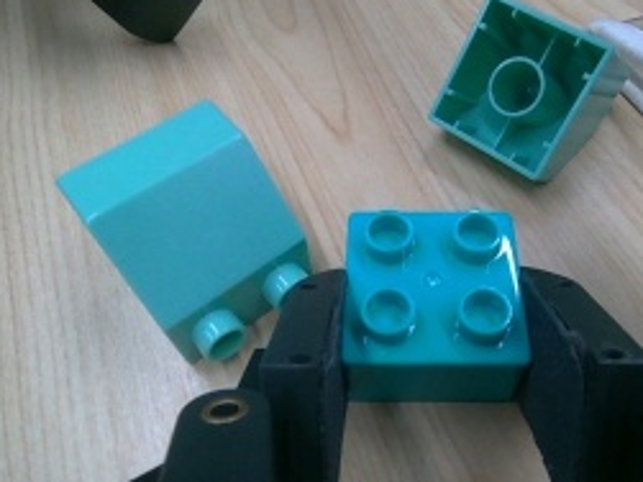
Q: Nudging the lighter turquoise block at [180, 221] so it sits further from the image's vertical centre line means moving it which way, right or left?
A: Left.
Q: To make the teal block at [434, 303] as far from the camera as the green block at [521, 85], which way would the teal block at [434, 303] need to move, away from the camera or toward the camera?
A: Away from the camera.
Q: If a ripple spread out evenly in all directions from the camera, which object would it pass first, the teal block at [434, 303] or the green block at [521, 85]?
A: The teal block.
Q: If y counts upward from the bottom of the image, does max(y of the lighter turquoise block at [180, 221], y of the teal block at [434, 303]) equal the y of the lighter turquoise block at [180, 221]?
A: Yes.
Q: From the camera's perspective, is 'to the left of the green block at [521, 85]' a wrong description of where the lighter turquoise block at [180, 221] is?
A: No.
